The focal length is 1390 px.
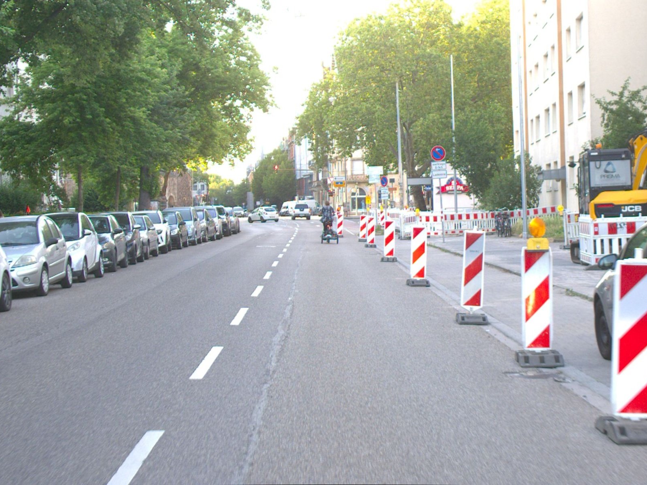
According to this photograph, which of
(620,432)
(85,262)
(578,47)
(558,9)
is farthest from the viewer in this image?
(558,9)

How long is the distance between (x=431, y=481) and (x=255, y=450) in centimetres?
138

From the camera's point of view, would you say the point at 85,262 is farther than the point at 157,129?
No

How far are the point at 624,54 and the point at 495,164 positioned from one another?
2324cm

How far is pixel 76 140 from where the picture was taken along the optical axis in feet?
191

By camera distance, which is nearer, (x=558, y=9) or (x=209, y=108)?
(x=558, y=9)

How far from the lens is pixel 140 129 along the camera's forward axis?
5698 centimetres

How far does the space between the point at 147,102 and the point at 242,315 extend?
123 feet

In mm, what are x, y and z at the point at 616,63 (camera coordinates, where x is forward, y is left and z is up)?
(53036, -11228, 6816)

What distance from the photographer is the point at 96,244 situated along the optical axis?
99.7ft

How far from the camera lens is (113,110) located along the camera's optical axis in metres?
55.0

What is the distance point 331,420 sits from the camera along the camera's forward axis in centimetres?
1023

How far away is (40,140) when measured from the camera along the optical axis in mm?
57139

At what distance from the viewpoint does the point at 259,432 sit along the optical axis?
9.82 meters

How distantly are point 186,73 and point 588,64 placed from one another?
2086 centimetres

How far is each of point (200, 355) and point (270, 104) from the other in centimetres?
6468

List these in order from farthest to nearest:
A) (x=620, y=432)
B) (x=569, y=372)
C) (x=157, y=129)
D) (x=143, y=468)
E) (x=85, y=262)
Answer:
(x=157, y=129) > (x=85, y=262) > (x=569, y=372) > (x=620, y=432) > (x=143, y=468)

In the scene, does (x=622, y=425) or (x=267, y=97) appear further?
(x=267, y=97)

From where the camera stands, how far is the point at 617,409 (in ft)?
35.4

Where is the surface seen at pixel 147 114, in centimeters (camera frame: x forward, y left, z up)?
(5706, 724, 524)

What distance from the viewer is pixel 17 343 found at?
1566 centimetres

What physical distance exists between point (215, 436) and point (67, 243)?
1790 cm

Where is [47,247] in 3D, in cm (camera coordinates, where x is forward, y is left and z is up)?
(2569, 511, -10)
